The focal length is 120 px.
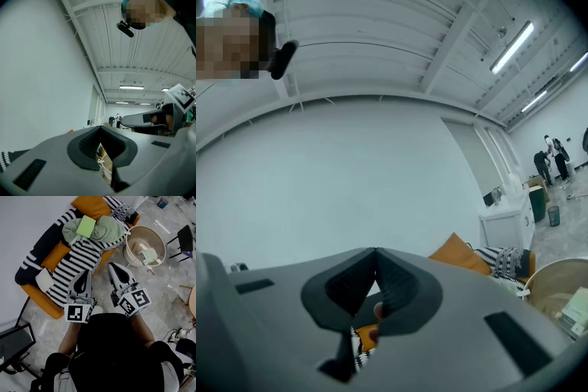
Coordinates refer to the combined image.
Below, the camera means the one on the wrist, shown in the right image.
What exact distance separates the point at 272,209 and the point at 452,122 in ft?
10.260

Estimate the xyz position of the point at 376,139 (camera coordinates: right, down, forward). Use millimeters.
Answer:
(-152, -579, 1099)

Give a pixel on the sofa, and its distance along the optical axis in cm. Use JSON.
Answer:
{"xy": [463, 252], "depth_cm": 88.8}

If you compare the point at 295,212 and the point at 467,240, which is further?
the point at 467,240

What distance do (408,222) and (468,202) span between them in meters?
0.849

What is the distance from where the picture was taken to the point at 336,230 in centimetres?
77.3

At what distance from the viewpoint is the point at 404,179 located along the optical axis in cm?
107.1

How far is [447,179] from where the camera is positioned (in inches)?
49.54

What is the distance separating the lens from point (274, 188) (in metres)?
0.669

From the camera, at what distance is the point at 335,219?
79.2 centimetres

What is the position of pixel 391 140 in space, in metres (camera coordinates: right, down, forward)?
(-0.003, -0.590, 1.153)

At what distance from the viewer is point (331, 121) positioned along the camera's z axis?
99.7 centimetres

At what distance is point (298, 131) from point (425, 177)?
4.650ft

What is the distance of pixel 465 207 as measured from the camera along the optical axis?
4.100 ft

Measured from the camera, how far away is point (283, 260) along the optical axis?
0.574 m

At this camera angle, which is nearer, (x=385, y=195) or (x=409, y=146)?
(x=385, y=195)

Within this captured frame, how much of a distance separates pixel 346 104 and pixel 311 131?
579 mm

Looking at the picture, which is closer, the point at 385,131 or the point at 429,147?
the point at 385,131
